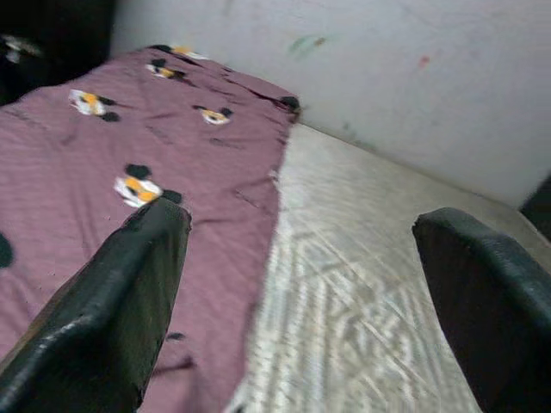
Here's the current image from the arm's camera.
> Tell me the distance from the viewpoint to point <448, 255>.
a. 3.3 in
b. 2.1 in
a
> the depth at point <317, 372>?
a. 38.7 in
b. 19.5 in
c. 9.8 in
b
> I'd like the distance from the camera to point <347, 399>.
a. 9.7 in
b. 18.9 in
b
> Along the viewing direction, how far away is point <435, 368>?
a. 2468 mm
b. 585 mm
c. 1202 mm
b
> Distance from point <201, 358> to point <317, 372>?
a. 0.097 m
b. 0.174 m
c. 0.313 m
b
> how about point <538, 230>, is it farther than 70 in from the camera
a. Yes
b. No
b
